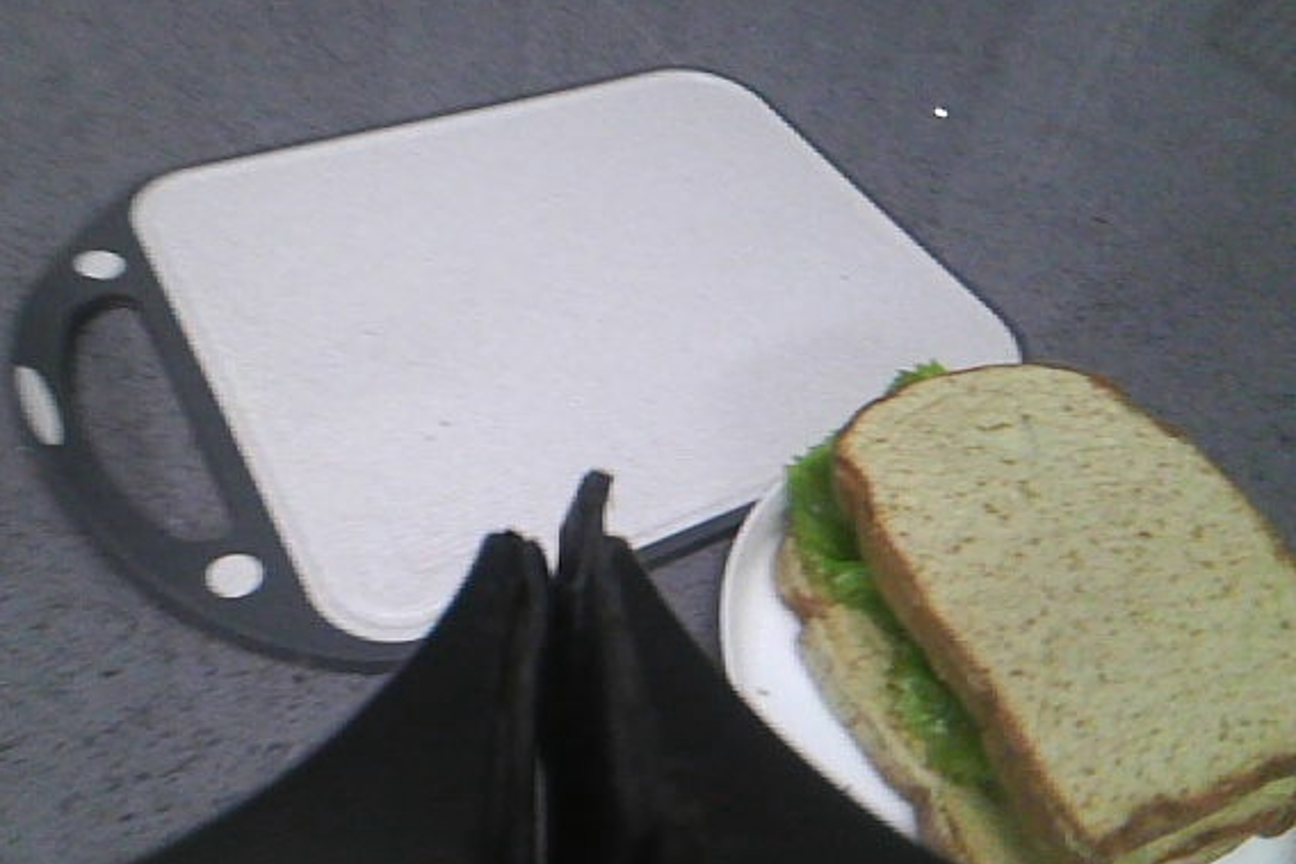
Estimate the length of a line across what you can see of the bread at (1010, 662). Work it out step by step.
Physical size ≈ 13.2 cm
Endpoints: (873, 758), (1243, 501)
Size in the image = √((1243 - 873)² + (758 - 501)²) = 450 px
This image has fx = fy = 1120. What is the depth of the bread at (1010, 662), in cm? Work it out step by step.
Distance from the camera = focal length · physical size / size in the image = 1120 · 13.2 / 450 = 32.9 cm
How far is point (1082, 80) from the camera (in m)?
0.631
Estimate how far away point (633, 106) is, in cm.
54.6
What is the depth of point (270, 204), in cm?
46.3
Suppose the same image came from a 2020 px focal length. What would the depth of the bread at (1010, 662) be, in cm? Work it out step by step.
Distance from the camera = focal length · physical size / size in the image = 2020 · 13.2 / 450 = 59.3 cm
